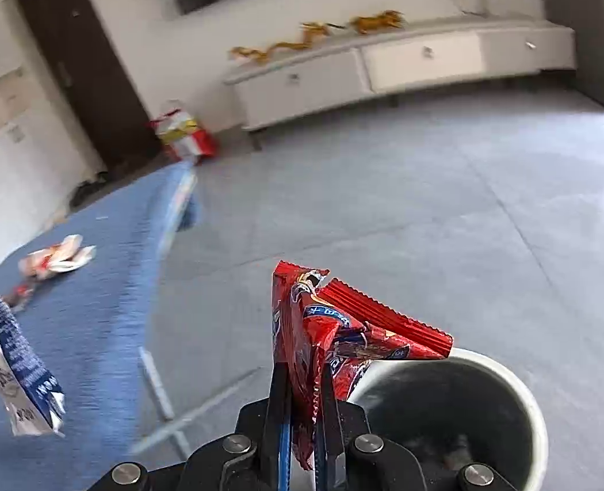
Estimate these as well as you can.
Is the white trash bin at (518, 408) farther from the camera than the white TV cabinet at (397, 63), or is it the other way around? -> The white TV cabinet is farther.
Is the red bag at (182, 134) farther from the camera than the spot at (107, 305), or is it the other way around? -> The red bag at (182, 134) is farther.
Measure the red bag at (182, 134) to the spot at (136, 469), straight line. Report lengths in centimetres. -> Approximately 191.1 centimetres.
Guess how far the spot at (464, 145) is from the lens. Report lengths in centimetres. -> It's roughly 119.8 centimetres from the lens.
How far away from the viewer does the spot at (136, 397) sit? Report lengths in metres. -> Approximately 0.228 metres.
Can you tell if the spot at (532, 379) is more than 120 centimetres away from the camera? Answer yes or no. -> No
